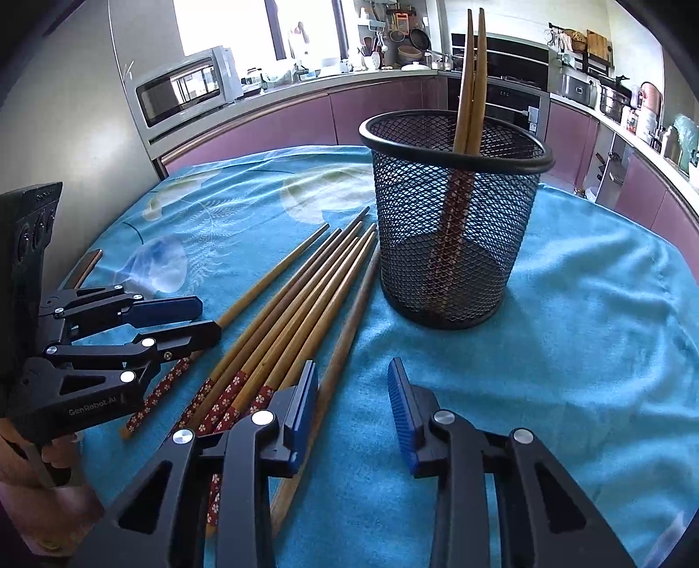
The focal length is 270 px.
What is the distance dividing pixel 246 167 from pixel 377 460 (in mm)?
406

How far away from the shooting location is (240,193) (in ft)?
0.970

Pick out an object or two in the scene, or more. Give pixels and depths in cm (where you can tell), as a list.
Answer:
- mesh holder (454, 227)
- darkest chopstick (344, 331): 15.0 cm

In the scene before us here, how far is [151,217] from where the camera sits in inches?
12.49

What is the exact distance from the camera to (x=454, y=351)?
135mm

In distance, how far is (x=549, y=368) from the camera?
116mm

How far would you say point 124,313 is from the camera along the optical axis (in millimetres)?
129

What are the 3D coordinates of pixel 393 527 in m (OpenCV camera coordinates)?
(0.018, 0.096, 0.084)

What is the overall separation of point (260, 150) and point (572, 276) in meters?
0.914

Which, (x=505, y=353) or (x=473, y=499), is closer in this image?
(x=473, y=499)

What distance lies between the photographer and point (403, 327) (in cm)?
14.9

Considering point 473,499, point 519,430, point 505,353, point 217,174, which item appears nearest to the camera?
point 473,499

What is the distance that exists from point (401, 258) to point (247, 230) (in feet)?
0.563

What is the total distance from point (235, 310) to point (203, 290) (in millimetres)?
49

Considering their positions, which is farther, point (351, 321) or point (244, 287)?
point (244, 287)

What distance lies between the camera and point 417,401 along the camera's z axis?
8.7cm

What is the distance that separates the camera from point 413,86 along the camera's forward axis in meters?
1.357

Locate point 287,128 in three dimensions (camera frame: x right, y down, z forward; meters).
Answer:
(-0.229, -0.632, 0.808)
